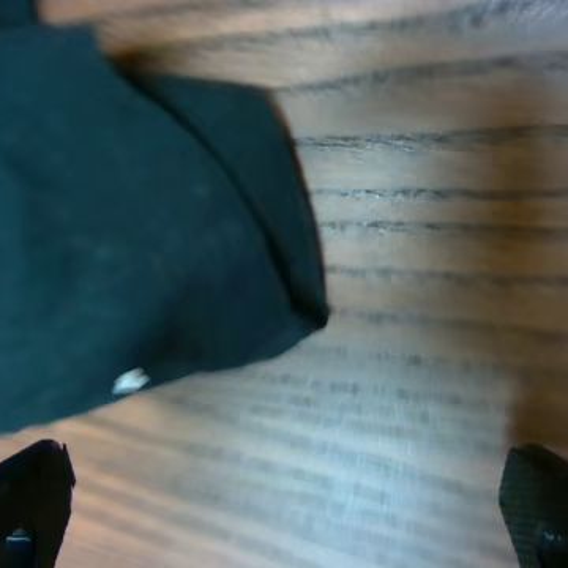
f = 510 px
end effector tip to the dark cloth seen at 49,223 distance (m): 0.074
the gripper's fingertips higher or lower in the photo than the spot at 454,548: higher
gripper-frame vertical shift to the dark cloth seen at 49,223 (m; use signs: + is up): 0.035
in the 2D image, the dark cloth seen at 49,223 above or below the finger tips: above
